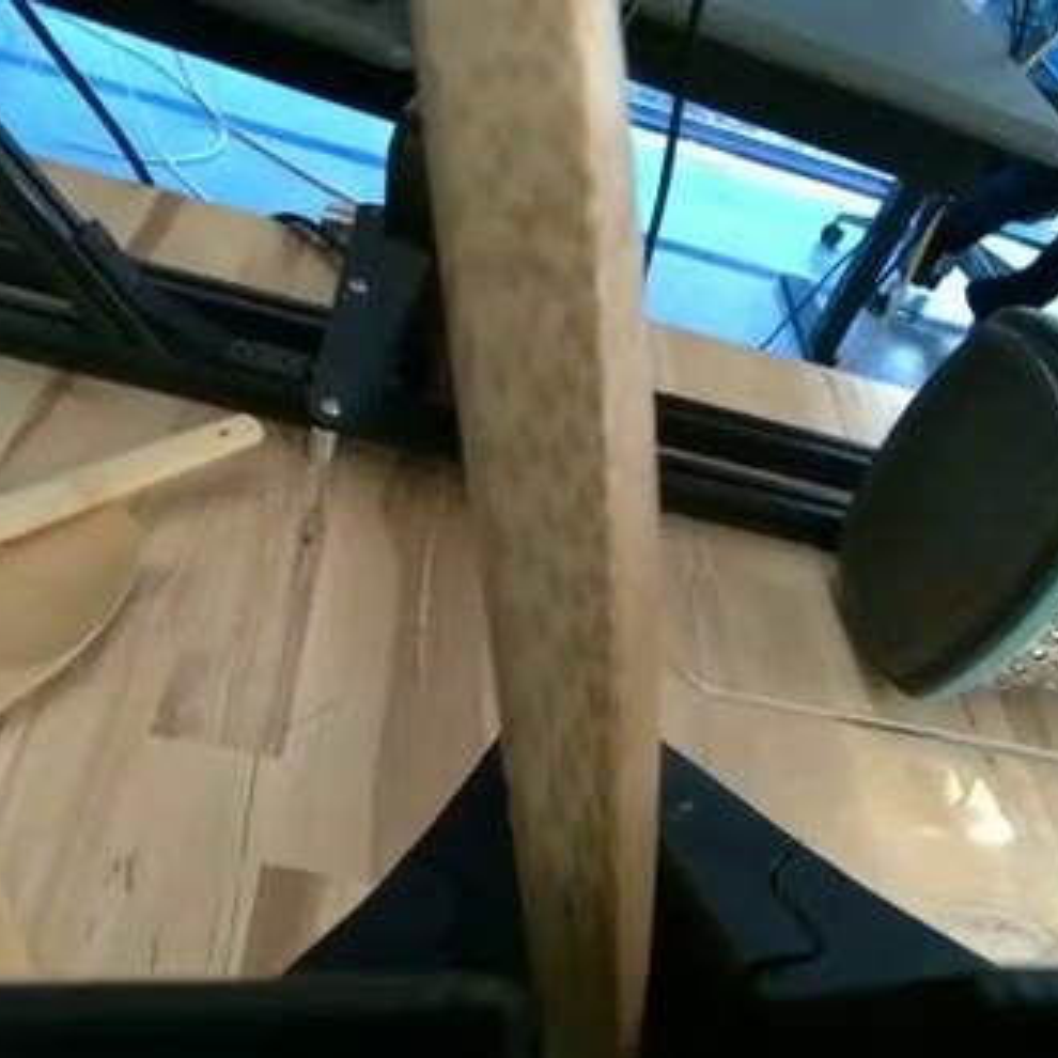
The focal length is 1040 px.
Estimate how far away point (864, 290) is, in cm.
252.1
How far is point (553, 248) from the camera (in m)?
0.061
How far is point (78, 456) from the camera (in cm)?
42.0
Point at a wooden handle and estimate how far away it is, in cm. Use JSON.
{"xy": [520, 68], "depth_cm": 5.9}
